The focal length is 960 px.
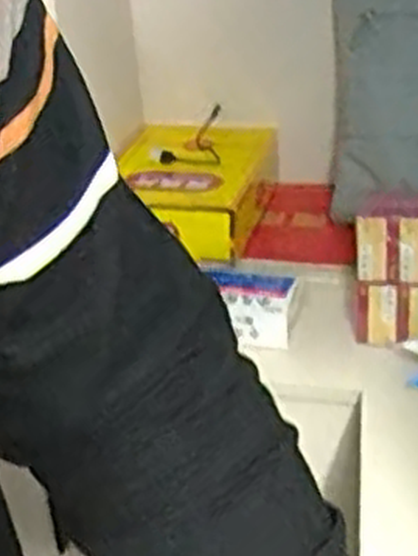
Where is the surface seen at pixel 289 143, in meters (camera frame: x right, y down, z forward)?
(0.080, -0.136, 0.976)

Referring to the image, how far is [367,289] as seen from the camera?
32.25 inches

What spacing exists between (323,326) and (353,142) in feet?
0.641

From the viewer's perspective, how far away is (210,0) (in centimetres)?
97.7

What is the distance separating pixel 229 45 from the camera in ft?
3.216

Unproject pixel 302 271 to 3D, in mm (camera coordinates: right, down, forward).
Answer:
(84, -7, 882)

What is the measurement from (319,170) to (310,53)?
0.114 meters

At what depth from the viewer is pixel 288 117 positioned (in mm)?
972

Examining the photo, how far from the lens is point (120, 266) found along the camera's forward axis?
14.16 inches

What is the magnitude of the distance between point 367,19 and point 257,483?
0.628 m

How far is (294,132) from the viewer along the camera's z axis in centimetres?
97.3

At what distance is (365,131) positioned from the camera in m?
0.912

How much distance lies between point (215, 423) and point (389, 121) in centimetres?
60.0

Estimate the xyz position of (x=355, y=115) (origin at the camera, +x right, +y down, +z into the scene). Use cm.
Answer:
(13.7, -15.4, 92.2)

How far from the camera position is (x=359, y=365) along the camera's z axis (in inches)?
31.75

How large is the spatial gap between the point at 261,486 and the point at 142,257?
9.9 centimetres

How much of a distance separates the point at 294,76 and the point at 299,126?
4.9 centimetres

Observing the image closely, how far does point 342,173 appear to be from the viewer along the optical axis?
3.079ft
